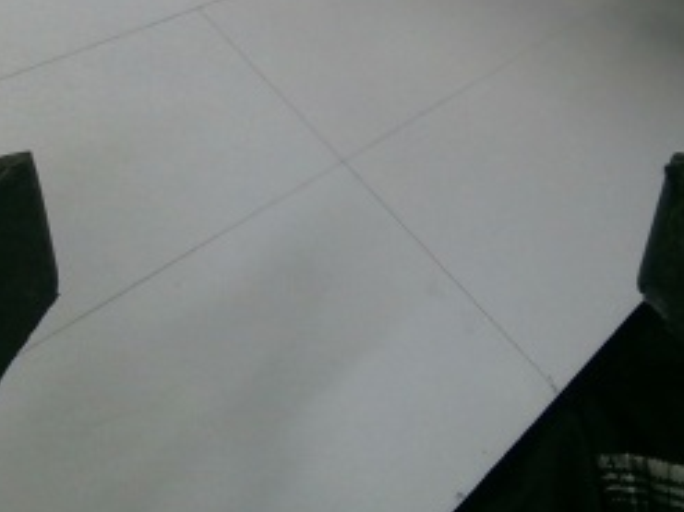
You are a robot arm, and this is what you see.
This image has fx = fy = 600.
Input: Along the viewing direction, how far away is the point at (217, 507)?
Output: 157 millimeters.
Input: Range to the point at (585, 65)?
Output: 289 millimeters.
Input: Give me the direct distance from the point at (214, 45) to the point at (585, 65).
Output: 176 millimeters.
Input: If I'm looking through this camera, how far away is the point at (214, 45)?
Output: 235 millimeters.
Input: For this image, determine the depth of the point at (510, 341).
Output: 205 millimeters.
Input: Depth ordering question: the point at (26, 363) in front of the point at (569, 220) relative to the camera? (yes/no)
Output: Yes.
